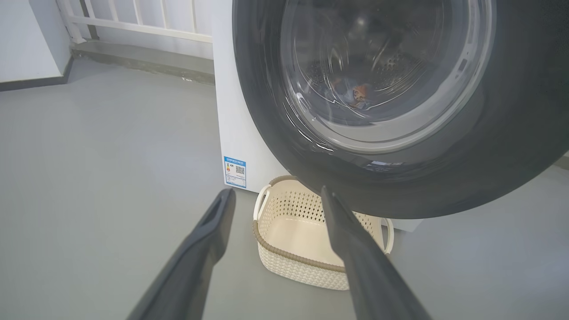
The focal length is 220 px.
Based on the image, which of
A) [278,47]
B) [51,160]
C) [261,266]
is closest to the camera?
[278,47]

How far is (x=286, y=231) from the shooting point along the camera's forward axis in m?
0.598

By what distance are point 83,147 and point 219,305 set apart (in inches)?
30.53

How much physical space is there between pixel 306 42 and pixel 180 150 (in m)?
0.642

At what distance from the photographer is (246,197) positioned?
676mm

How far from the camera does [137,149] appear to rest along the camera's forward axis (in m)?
0.805

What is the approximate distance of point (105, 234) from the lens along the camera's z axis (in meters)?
0.528

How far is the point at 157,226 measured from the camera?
0.564 metres

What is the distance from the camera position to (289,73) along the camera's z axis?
17.31 inches

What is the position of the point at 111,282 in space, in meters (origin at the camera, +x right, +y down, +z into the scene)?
(-0.367, 0.272, 0.445)

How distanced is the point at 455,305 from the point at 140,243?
2.480 ft

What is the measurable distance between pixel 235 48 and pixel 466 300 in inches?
29.68

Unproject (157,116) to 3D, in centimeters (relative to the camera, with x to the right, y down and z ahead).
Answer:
(-59.0, -17.9, 100.4)

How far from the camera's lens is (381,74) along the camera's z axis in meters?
0.402

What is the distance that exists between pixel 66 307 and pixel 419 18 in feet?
2.724

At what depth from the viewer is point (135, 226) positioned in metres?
0.555

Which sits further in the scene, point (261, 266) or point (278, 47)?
point (261, 266)

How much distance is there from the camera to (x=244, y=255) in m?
0.530

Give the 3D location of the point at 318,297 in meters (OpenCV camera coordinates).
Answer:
(0.075, 0.311, 0.467)

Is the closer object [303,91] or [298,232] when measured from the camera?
[303,91]

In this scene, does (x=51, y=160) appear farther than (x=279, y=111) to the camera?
Yes

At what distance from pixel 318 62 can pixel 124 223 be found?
622 millimetres

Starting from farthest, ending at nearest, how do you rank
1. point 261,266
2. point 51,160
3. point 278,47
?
point 51,160 > point 261,266 > point 278,47
